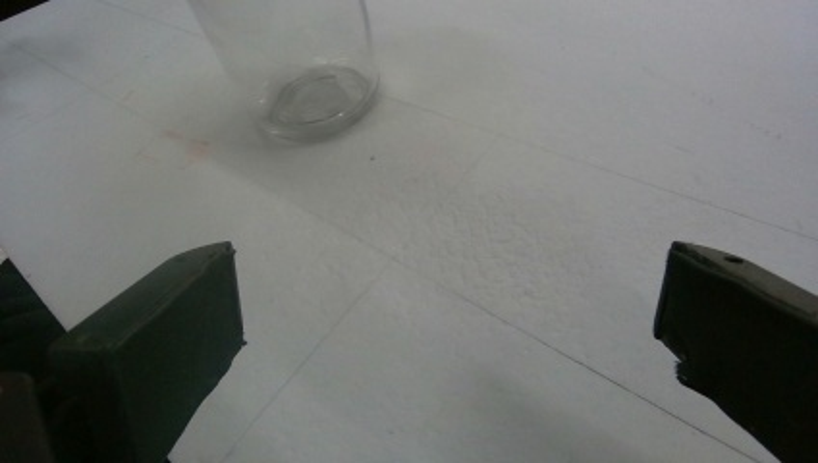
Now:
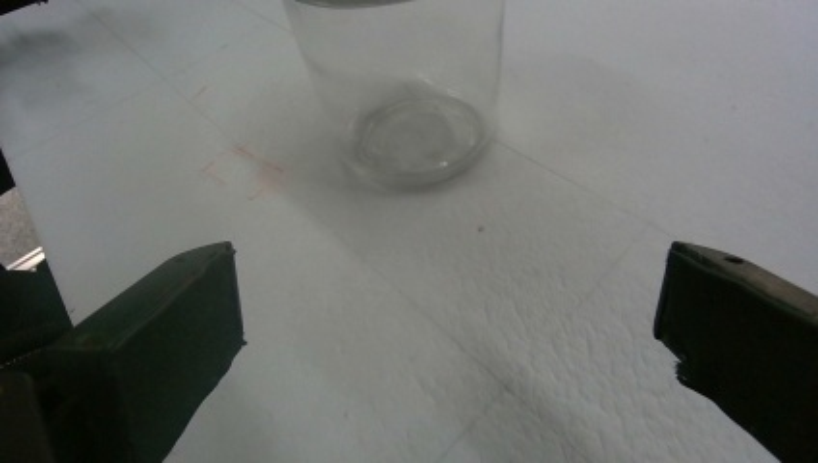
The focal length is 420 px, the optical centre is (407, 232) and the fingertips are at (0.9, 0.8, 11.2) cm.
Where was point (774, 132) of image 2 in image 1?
[592, 61]
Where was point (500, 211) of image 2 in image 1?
[386, 143]
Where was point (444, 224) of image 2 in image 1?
[343, 159]
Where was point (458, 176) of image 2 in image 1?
[353, 124]
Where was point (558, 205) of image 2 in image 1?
[431, 132]
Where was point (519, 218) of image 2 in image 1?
[401, 146]
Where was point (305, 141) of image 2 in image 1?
[226, 119]
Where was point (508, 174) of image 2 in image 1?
[391, 117]
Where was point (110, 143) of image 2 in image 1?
[49, 148]
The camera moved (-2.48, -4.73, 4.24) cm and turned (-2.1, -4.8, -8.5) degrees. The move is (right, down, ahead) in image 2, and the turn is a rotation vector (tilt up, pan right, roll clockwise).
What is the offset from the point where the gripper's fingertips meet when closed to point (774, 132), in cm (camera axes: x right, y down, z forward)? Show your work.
Match in image 1: (592, 61)
Lens distortion: small
With the camera's turn undone = (592, 61) rotated by (2.1, 4.8, 8.5) degrees = (665, 69)
Parallax in x = 665 − 774 = -109 px
Pixels from centre = 665 − 407 = 258 px
Depth = (focal length × move right − pixels from centre × move ahead) / parallax = (420 × (-2.48) − 258 × 4.24) / (-109) = (-1041.6 − 1093.92) / (-109) = -2135.52 / (-109) = 19.6 cm
Right of the camera ≈ 17.3 cm
Down from the camera ≈ -4.7 cm
Offset = (right, down, depth) − fingertips = (17.3, -4.7, 19.6) − (0.9, 0.8, 11.2) = (16.4, -5.5, 8.4) cm
Would closing now pinch that exact spot? no
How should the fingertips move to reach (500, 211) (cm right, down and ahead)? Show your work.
Match in image 1: (386, 143)
Lens distortion: small
With the camera's turn undone = (386, 143) rotated by (2.1, 4.8, 8.5) degrees = (436, 127)
Parallax in y = 127 − 211 = -84 px
Pixels from centre = 127 − 232 = -105 px
Depth = (focal length × move down − pixels from centre × move ahead) / parallax = (420 × (-4.73) − (-105) × 4.24) / (-84) = (-1986.6 − (-445.2)) / (-84) = -1541.4 / (-84) = 18.4 cm
Right of the camera = (x − centre x) × depth / focal length = (500 − 407) × 18.4 / 420 = 4.1 cm
Down from the camera = (y − centre y) × depth / focal length = (211 − 232) × 18.4 / 420 = -0.9 cm
Offset = (right, down, depth) − fingertips = (4.1, -0.9, 18.4) − (0.9, 0.8, 11.2) = (3.2, -1.7, 7.2) cm
Would closing now pinch that exact spot? no
